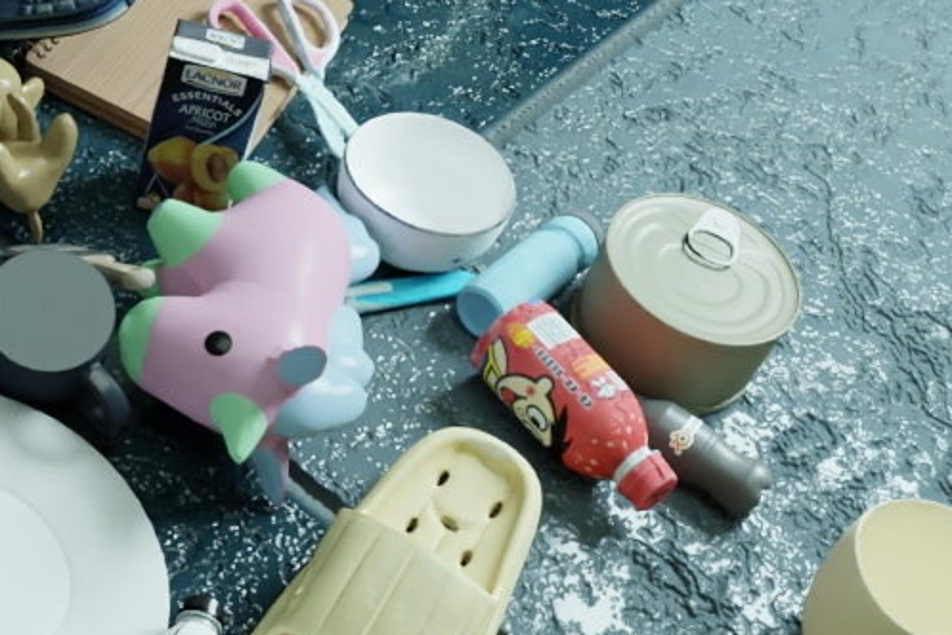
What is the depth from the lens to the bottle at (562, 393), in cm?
103.9
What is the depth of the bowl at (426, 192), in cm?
112.6
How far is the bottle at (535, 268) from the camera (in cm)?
112.8
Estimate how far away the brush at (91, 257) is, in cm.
100.4
